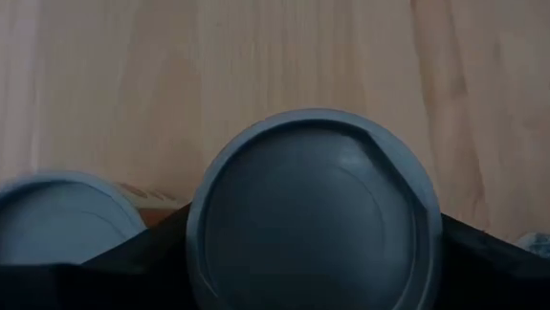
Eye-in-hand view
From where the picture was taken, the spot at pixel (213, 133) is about 0.16m away.
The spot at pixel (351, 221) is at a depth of 0.09m.
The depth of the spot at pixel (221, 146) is 0.16m.
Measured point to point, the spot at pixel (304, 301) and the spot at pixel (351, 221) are 0.03m apart.
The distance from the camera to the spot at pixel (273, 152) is 0.09m.
